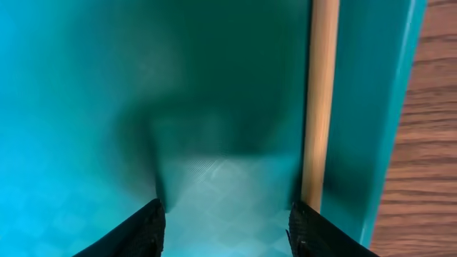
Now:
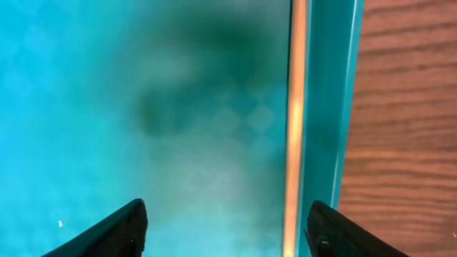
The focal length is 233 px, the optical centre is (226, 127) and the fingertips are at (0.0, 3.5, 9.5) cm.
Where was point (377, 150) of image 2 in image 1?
[431, 130]
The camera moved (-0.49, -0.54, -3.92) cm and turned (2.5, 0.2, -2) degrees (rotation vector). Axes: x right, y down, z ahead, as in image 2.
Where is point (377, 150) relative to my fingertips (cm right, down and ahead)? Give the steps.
Match in image 1: (431, 130)
Lens distortion: small
Corrected for the turn = (431, 130) rotated by (-2.5, -0.2, 2) degrees = (430, 147)
Shift in x = 430 - 377 = 53 px
Pixels from centre = 430 - 226 = 204 px
Depth = (focal length * move right - pixels from centre * move ahead) / shift = (233 * (-0.49) - 204 * (-3.92)) / 53 = (-114.17 - (-799.68)) / 53 = 685.51 / 53 = 12.9 cm
Right of the camera = (x - centre x) * depth / focal length = (377 - 226) * 12.9 / 233 = 8.4 cm
Down from the camera = (y - centre y) * depth / focal length = (150 - 127) * 12.9 / 233 = 1.3 cm
Offset = (right, down, depth) - fingertips = (8.4, 1.3, 12.9) - (0.0, 3.5, 9.5) = (8.4, -2.2, 3.4) cm
Would closing now pinch that exact spot? no
